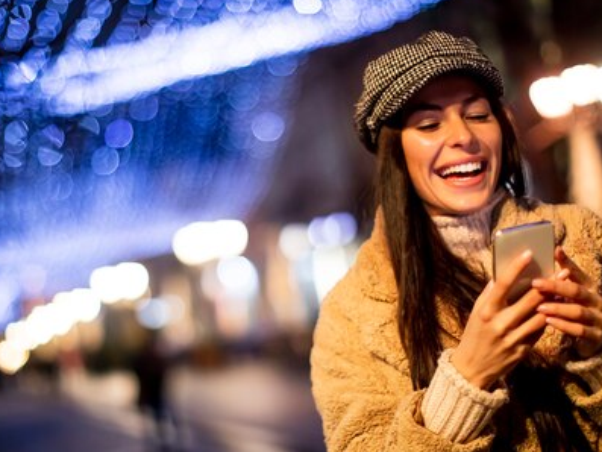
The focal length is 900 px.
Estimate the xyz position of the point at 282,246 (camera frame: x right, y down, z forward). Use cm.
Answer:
(-59, 66, 2887)

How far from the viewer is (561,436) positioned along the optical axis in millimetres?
1951

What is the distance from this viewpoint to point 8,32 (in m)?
6.74

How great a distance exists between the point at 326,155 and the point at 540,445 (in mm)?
22980

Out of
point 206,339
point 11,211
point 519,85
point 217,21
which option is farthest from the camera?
point 206,339

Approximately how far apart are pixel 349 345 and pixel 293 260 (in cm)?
2634

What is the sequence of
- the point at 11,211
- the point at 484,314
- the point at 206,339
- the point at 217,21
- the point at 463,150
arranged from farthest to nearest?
the point at 206,339 → the point at 11,211 → the point at 217,21 → the point at 463,150 → the point at 484,314

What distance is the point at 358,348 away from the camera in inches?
84.7

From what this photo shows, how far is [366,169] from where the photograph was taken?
22060 mm

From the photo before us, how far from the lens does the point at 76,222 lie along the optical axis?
1409 inches

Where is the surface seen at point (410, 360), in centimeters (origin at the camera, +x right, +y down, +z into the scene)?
(25, 31, 205)

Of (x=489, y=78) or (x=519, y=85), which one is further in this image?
(x=519, y=85)

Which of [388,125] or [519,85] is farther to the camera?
[519,85]

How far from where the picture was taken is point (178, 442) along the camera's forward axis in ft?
46.6

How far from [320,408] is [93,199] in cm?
2867

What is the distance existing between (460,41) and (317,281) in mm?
24910

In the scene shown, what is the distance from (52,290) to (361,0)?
50769mm

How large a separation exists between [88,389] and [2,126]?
3012 cm

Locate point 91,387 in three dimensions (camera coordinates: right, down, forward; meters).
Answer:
(-8.89, 6.86, 37.58)

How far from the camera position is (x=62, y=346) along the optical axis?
56.5m

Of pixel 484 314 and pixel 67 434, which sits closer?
pixel 484 314

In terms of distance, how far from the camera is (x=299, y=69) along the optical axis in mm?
23195

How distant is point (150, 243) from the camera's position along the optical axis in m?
40.6
